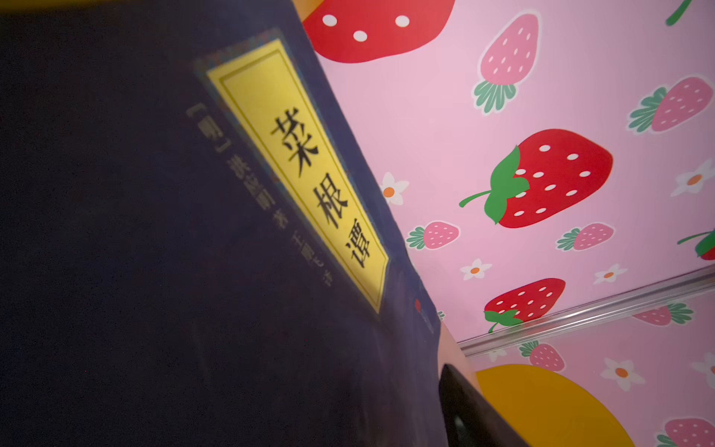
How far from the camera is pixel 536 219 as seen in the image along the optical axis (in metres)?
0.451

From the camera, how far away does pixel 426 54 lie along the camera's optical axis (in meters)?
0.296

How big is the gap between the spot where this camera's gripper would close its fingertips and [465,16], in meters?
0.355

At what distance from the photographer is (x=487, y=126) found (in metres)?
0.349

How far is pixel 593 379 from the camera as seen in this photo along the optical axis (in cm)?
55.0

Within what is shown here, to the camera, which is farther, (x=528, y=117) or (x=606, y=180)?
(x=606, y=180)

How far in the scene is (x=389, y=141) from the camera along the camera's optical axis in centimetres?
36.1

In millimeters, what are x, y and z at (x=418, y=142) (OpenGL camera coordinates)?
(102, 125, -362)

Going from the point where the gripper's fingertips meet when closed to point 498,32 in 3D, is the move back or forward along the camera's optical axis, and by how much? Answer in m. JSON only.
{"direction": "forward", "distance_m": 0.191}

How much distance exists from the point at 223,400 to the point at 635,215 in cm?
67.1

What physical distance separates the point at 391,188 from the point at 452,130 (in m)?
0.116

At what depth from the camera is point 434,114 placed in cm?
33.9

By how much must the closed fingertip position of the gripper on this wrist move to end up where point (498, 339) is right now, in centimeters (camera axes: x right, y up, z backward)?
(41.7, -21.7, -58.9)

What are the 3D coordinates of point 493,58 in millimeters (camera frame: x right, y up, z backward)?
(176, 198, -300)

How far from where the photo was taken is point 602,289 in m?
0.576

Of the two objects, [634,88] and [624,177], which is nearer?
[634,88]

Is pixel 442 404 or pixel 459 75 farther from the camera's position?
pixel 459 75

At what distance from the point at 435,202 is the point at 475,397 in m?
0.381

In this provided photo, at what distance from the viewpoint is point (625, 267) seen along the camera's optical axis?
531 mm

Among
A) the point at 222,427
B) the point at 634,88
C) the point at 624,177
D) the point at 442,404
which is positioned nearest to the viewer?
the point at 222,427

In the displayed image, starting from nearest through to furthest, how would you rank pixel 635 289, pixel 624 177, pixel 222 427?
pixel 222 427 < pixel 624 177 < pixel 635 289

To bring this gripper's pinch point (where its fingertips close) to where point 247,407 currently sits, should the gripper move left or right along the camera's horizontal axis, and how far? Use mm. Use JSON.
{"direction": "left", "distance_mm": 26}

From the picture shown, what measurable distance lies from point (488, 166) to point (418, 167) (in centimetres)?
11.0

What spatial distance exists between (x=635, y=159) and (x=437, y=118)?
322 millimetres

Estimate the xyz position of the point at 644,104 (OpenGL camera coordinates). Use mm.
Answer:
(396, 163, -333)

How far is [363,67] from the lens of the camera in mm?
303

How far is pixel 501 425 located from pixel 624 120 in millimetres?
482
